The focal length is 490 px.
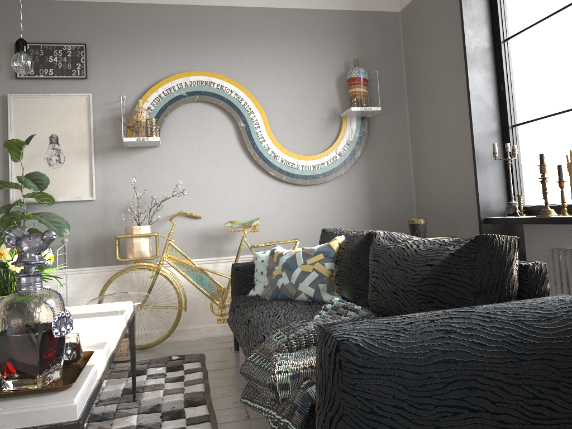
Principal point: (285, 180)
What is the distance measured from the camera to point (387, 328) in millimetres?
1305

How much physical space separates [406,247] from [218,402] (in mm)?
1210

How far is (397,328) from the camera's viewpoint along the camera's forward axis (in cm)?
131

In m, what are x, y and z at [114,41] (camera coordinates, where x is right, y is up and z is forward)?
(-1.33, 1.08, 3.82)

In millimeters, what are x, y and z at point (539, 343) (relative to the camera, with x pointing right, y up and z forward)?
(688, -442, 1340)

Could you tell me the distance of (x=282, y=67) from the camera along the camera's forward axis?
13.4 ft

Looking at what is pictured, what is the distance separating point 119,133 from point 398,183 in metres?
2.31

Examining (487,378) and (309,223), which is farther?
(309,223)

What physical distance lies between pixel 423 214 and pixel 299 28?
1.88m

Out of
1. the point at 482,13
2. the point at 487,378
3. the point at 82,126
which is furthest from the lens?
the point at 82,126

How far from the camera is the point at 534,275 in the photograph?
1664 millimetres

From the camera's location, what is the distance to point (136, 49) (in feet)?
12.6

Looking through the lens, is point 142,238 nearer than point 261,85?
Yes

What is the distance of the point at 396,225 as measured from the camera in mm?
4202

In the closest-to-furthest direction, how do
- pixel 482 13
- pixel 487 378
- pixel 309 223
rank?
pixel 487 378 → pixel 482 13 → pixel 309 223

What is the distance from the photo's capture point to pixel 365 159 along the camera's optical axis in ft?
13.8

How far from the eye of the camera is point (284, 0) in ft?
13.6

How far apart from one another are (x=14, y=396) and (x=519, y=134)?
330 centimetres

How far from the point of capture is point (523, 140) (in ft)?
11.2

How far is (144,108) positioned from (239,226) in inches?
46.0

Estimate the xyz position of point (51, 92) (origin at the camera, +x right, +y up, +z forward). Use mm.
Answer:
(-1755, 660, 3692)

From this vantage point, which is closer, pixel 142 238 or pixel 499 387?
pixel 499 387

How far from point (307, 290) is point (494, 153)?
1.55 metres
